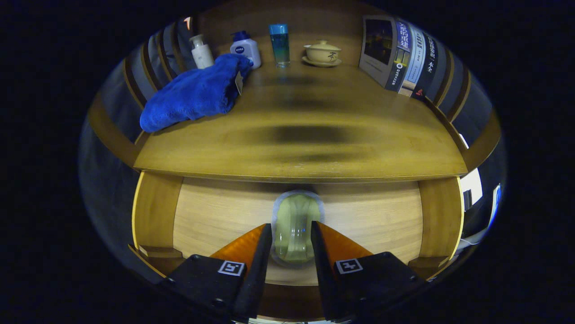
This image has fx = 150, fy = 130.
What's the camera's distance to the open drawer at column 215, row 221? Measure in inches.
8.1 in or so.
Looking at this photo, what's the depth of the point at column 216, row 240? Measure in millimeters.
It's roughly 189 mm from the lens.
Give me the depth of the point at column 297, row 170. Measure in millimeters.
It's about 123 mm away.
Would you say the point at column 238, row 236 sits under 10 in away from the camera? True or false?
true
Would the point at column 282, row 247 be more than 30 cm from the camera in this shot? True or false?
false
